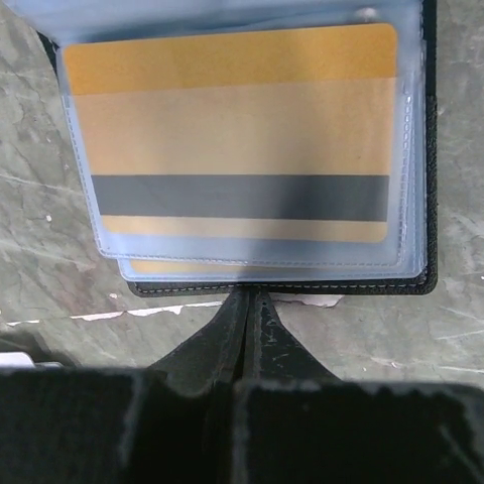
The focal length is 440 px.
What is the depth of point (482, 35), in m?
0.10
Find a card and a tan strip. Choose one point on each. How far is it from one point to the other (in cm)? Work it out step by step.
Card: at (238, 121), depth: about 11.1 cm
Tan strip: at (351, 50), depth: about 10.1 cm
Gap in the image plane: about 3.0 cm
Depth gap = 11.1 - 10.1 = 1.0 cm
Straight-line distance = sqrt(gap in the image plane^2 + depth gap^2) = sqrt(3.0^2 + 1.0^2) = 3.2 cm
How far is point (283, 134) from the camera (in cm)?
11.1
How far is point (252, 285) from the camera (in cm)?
13.8
